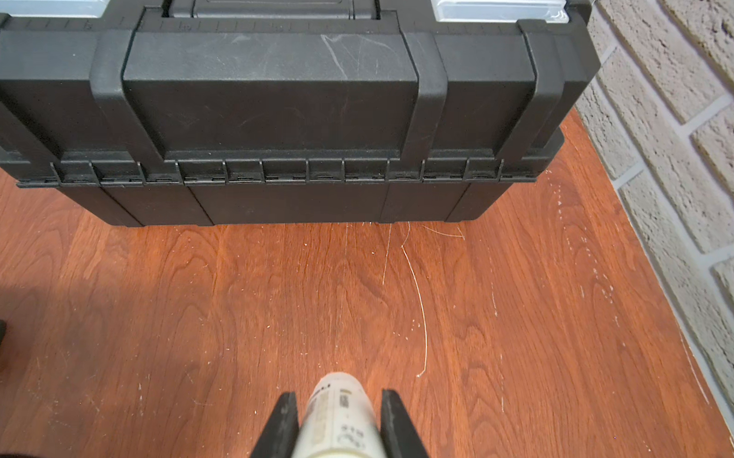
Prompt: what's the real distance the surface at 266,307 to the glue stick near 341,433
Response: 23.1 centimeters.

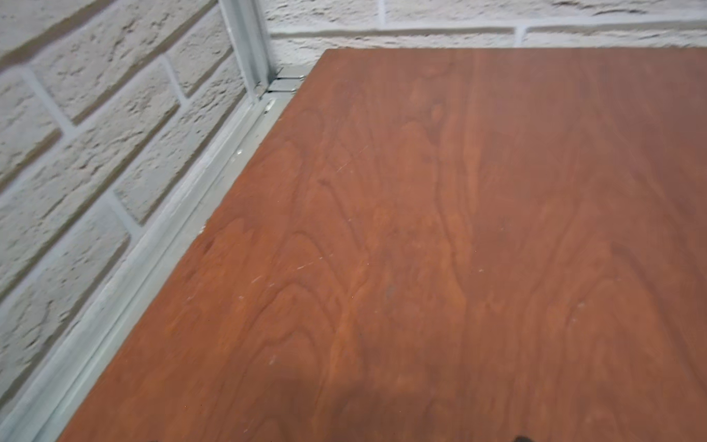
Prompt: what's the real distance the surface at 223,353 to the surface at 180,402
Response: 3.2 centimeters.

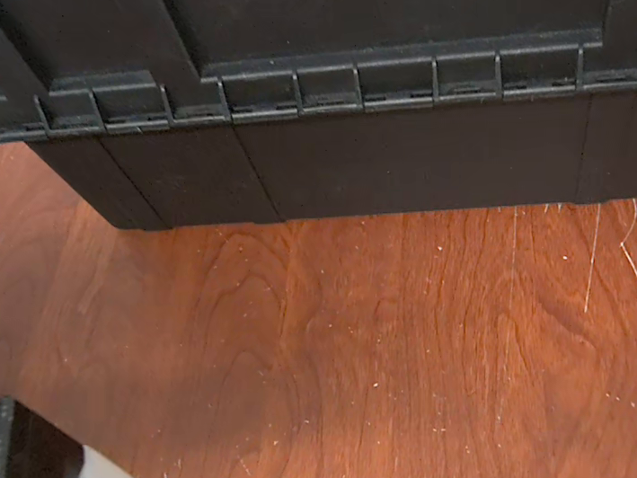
Prompt: what's the real distance the surface at 394,36 to the surface at 172,226
Response: 19.1 centimeters.

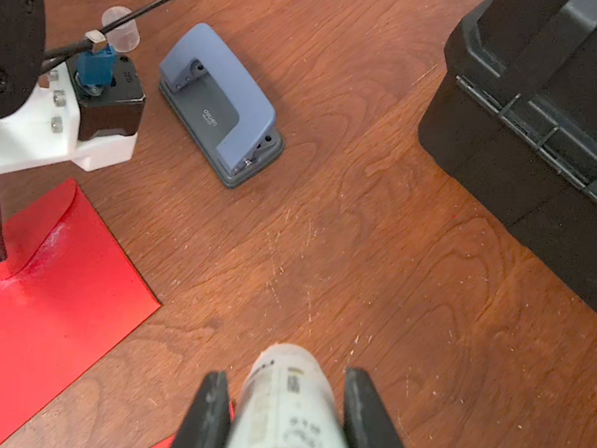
Prompt: what's the real distance the surface at 65,157 to the glue stick near 288,414
Response: 18.0 centimeters.

